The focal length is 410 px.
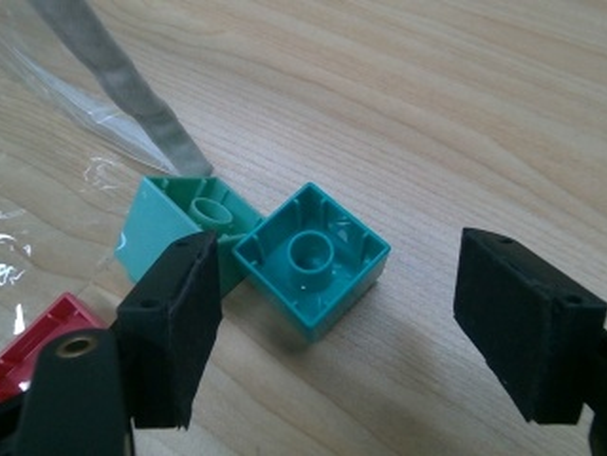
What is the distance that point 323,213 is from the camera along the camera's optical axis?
0.120m

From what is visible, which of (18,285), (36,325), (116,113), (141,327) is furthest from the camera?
(116,113)

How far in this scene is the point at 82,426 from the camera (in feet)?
0.158

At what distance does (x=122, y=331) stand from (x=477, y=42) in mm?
181

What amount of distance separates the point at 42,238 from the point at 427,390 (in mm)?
136

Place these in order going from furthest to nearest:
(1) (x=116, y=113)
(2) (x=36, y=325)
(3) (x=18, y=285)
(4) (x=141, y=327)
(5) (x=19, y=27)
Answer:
(5) (x=19, y=27), (1) (x=116, y=113), (3) (x=18, y=285), (2) (x=36, y=325), (4) (x=141, y=327)

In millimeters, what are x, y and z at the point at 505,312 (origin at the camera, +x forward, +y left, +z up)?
(79, -39, -16)

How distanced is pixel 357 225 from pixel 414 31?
0.116 m

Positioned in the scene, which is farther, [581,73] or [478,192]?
[581,73]

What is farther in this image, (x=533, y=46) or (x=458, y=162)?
(x=533, y=46)

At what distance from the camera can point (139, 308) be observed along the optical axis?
64 mm

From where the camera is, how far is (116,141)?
0.523ft

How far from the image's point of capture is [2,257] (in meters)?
0.141

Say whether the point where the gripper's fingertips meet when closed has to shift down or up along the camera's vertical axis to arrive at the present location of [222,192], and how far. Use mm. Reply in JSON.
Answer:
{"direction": "up", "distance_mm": 18}

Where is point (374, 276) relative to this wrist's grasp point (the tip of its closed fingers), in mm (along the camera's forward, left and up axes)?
(8, -12, -8)

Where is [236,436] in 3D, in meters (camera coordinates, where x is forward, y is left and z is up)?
(0.113, 0.018, -0.057)

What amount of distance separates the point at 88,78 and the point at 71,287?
9.6cm

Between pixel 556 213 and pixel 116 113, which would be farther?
pixel 116 113

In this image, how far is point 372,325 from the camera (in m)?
0.125

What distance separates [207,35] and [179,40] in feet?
0.043

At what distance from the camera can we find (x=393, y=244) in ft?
0.449

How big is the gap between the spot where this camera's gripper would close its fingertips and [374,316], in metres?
0.028

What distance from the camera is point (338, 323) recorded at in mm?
126

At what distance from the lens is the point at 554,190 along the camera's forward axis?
143 mm

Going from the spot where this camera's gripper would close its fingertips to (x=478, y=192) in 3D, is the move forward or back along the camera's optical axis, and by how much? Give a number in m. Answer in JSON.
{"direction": "forward", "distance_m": 0.032}

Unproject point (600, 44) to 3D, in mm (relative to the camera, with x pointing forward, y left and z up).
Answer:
(174, -126, 78)

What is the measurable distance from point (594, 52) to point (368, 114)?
10.1 cm
